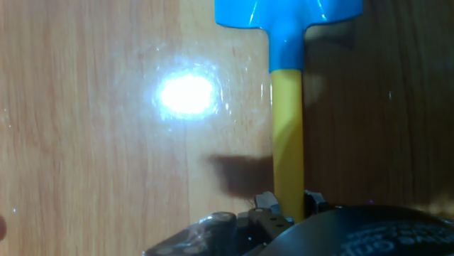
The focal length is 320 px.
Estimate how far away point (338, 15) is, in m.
0.195
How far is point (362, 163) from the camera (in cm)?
24.8
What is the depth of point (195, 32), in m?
0.236
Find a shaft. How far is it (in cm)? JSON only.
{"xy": [287, 142], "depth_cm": 18.2}
